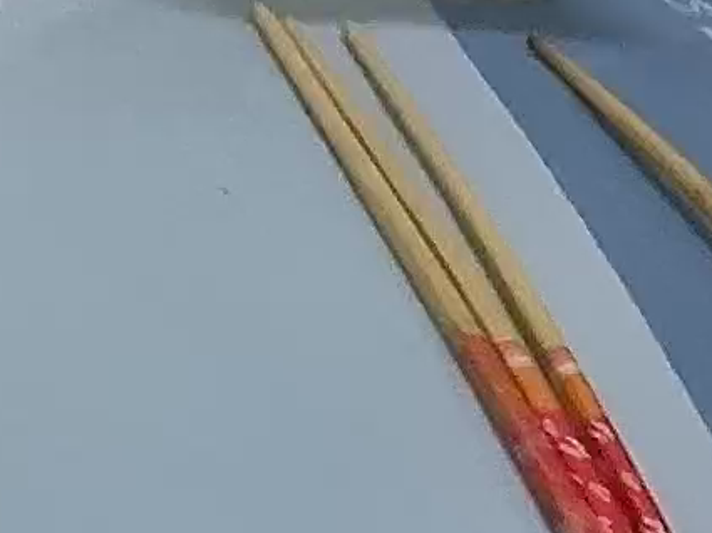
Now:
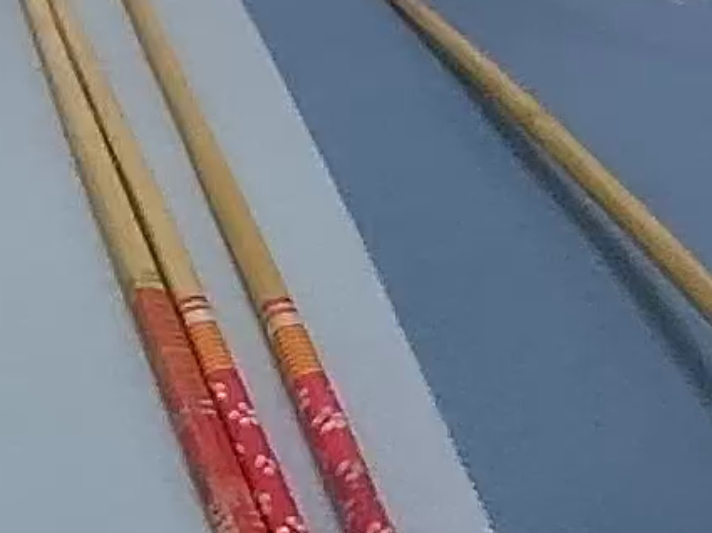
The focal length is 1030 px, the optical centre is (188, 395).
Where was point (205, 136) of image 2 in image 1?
[477, 191]
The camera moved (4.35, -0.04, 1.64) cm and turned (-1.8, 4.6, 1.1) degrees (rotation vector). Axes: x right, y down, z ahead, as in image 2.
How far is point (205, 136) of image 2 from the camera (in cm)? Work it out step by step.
Match in image 1: (477, 191)
Lens distortion: too large to triangulate
Estimated depth ≈ 21.4 cm
